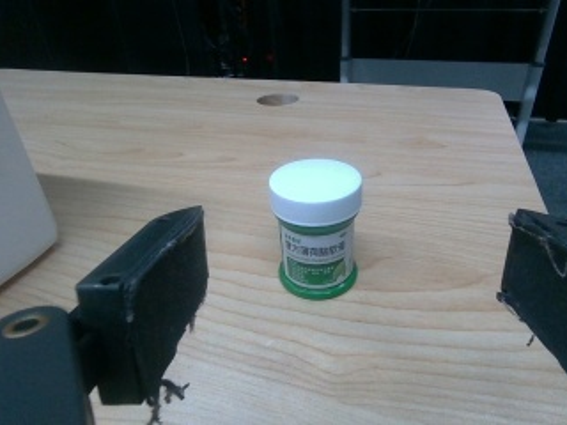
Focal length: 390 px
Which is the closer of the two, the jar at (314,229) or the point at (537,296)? The point at (537,296).
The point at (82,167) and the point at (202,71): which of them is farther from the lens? The point at (202,71).
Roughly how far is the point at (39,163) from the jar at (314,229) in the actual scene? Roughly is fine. 29 centimetres.
